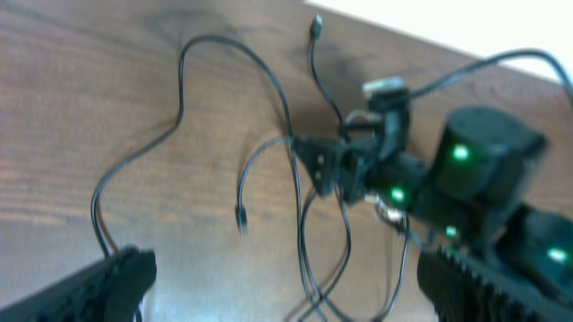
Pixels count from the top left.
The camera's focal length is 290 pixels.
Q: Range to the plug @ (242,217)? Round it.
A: ~39 cm.
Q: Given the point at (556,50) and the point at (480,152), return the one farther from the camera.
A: The point at (556,50).
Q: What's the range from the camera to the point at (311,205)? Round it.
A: ~43 cm.
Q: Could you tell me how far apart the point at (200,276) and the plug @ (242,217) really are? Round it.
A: ~9 cm.
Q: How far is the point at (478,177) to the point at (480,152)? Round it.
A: ~2 cm.
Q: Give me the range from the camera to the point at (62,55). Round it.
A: ~33 cm.
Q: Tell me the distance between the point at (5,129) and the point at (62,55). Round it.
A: ~10 cm.
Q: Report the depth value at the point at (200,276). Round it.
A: ~36 cm.
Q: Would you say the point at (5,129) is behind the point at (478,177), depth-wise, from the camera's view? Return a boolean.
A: True
